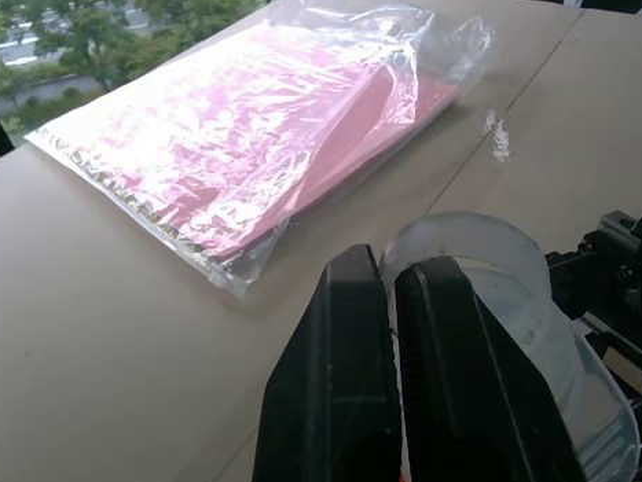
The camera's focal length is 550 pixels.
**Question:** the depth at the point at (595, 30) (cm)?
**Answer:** That's 58.1 cm.

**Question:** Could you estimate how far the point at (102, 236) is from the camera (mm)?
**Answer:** About 425 mm from the camera.

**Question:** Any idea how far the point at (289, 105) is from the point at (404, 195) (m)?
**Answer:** Around 0.154 m, point to point.

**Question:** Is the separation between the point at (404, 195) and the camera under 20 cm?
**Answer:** No

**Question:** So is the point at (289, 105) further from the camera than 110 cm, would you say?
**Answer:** No

